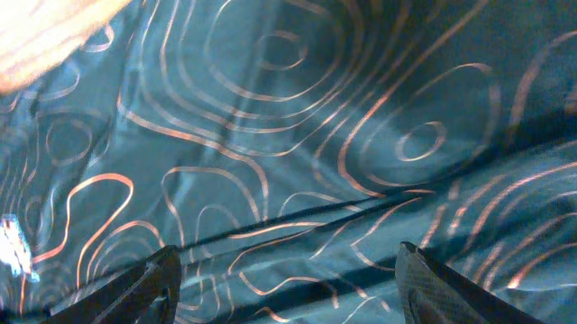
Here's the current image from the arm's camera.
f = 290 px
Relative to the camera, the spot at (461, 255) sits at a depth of 16.0 cm.
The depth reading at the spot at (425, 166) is 15.7 cm.
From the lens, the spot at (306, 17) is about 16.3 cm away.
